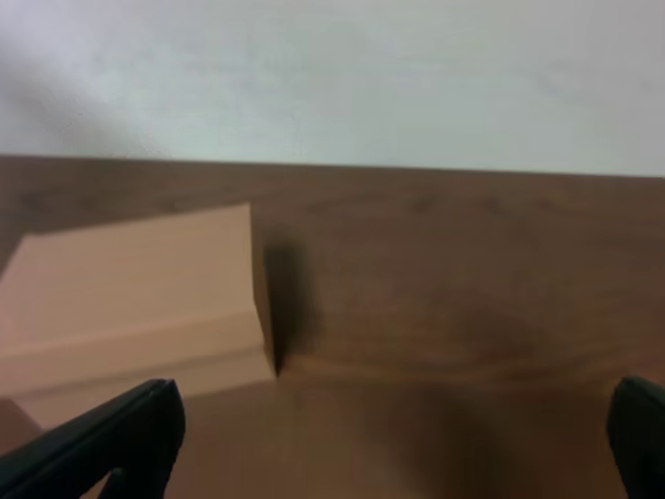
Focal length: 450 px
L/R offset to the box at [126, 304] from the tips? It's 200 millimeters left.
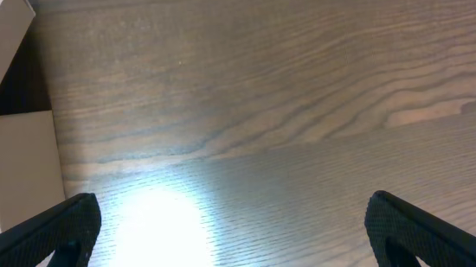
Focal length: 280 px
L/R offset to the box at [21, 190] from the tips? It's 198 millimeters left.
